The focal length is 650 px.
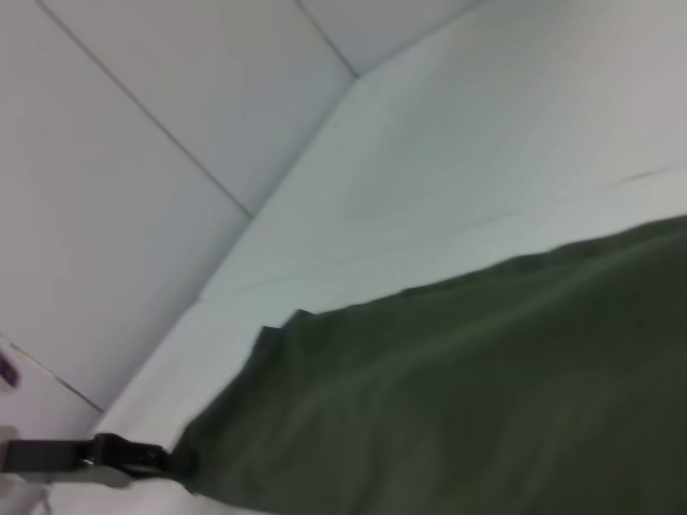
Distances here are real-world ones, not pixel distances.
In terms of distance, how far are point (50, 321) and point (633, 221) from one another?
0.806 m

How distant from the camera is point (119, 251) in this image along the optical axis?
3.303ft

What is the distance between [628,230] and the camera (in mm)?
429

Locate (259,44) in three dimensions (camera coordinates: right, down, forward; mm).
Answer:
(-164, -390, 1183)

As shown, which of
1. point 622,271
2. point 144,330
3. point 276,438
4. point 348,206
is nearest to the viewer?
point 622,271

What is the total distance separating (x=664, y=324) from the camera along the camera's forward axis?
351 mm

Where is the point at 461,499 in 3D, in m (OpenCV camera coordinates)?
(0.061, 0.132, 0.360)

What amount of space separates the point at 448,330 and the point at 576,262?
0.341 ft

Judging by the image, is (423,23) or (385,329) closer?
(385,329)

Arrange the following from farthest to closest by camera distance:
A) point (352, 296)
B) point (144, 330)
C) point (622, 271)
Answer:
1. point (144, 330)
2. point (352, 296)
3. point (622, 271)

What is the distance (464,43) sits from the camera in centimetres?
100.5

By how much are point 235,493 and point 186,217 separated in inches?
25.82

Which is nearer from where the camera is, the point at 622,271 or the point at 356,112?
the point at 622,271

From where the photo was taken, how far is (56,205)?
958 millimetres

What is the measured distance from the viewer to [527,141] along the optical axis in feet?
2.067

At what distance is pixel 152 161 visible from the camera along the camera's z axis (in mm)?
1049

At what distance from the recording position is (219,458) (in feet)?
1.814

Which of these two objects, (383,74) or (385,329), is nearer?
(385,329)

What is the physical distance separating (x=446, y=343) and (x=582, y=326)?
0.111m

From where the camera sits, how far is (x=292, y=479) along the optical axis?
1.556 ft

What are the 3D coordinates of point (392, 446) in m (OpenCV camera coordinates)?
(0.028, 0.124, 0.432)

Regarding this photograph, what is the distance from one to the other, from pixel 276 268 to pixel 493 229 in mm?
377

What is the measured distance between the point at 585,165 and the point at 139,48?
78.4cm
